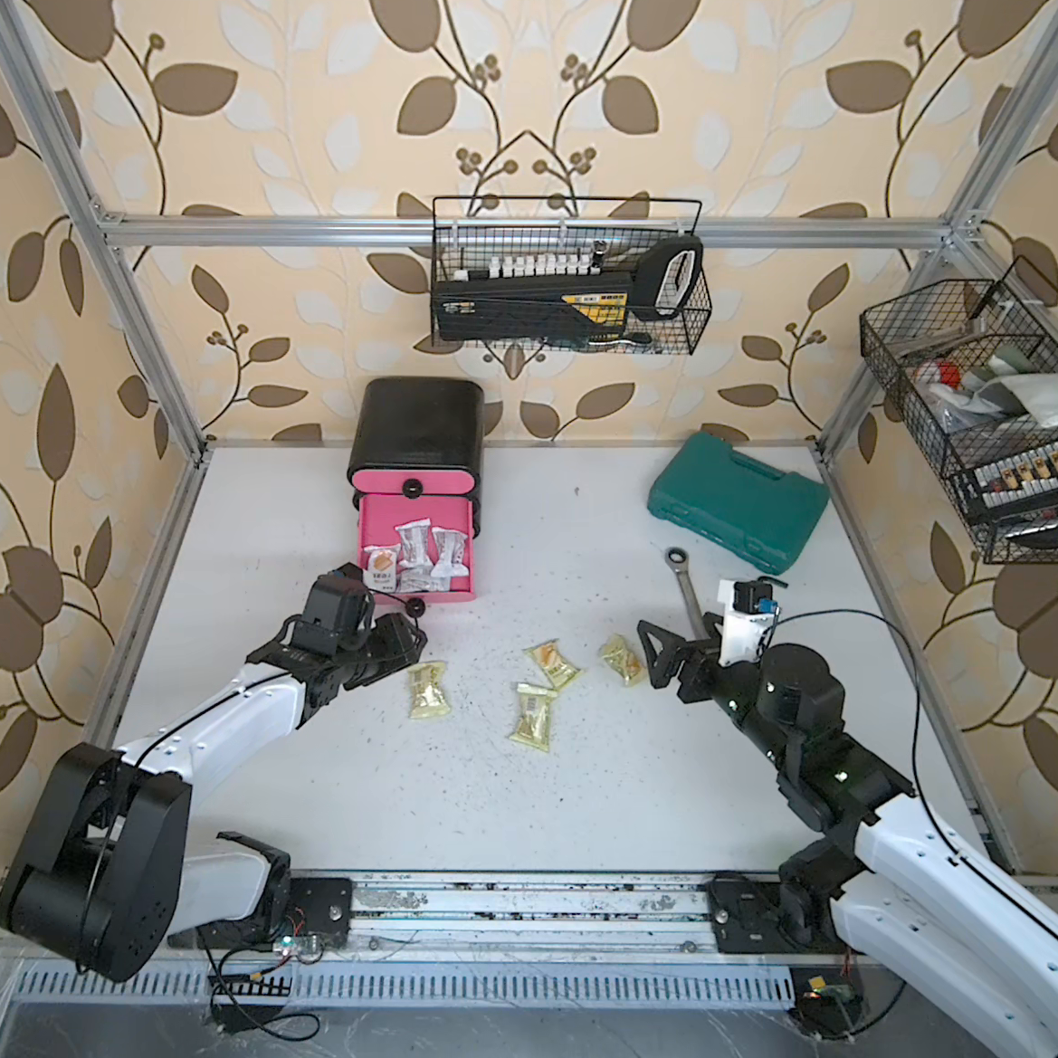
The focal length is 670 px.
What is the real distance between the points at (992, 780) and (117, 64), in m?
1.429
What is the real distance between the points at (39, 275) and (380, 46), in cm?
51.1
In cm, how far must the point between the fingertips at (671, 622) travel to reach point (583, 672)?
18.0
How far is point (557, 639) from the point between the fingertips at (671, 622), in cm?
21.1
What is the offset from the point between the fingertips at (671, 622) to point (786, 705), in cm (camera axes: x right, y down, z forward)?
4.4, 4.1, -20.3
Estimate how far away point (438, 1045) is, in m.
0.686
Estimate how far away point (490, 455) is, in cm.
123.2
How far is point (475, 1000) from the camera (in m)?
0.708
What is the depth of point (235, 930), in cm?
69.0
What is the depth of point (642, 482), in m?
1.160
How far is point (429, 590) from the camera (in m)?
0.965
